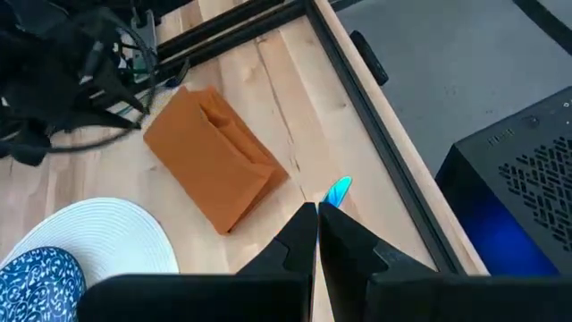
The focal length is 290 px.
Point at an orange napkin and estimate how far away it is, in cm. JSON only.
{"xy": [227, 171], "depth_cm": 40.2}
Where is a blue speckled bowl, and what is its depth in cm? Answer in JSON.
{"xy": [42, 281], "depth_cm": 42.4}
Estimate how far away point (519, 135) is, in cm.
46.7
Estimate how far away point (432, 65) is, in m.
1.213
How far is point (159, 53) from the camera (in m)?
0.548
